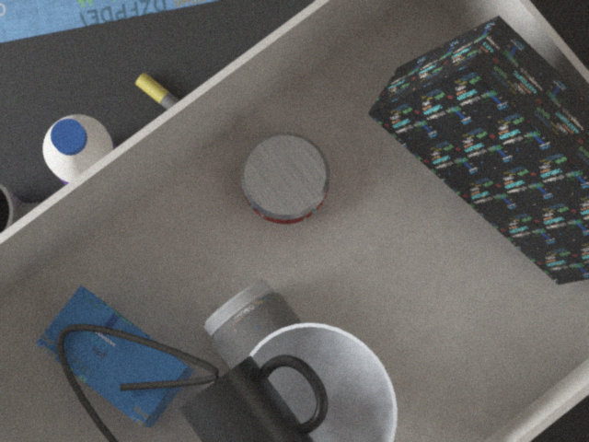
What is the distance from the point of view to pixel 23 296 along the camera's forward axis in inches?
47.31

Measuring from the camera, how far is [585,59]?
1240 mm

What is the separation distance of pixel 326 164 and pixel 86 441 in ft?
1.13

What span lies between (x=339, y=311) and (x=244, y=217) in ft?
0.42

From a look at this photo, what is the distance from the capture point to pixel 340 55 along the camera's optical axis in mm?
1239

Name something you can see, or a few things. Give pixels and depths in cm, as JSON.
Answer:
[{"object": "battery", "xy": [156, 91], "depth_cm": 122.3}, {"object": "box", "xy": [501, 140], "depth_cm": 104.0}]

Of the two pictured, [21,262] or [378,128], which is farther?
[378,128]

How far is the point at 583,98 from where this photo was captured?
3.381 feet

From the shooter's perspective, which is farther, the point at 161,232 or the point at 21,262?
the point at 161,232

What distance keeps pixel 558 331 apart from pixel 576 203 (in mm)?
183

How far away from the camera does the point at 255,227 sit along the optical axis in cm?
121.1

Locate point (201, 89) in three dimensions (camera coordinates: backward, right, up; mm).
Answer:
(-1062, -79, 111)

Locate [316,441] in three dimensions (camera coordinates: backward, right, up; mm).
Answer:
(-1097, 19, -193)

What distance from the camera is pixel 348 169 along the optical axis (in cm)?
122.0

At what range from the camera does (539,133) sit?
3.293 ft

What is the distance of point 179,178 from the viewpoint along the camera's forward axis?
1.22 m

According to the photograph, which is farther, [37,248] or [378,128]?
[378,128]

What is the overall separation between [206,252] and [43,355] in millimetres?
183
